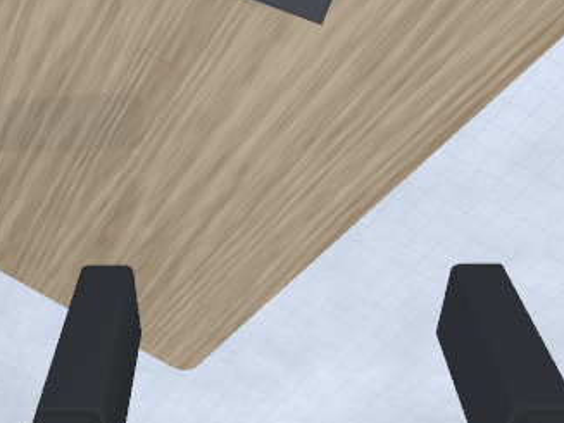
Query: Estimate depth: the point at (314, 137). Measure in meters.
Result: I'd say 0.219 meters.
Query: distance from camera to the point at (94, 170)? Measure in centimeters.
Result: It's about 24.4 centimeters away.
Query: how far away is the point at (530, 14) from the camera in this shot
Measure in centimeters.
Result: Depth: 18.3 centimeters.
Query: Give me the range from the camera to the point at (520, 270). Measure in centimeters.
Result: The point at (520, 270) sits about 24.4 centimeters away.
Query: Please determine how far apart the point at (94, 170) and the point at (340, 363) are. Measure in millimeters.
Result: Just about 143 millimeters.
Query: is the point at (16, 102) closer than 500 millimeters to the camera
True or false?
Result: True
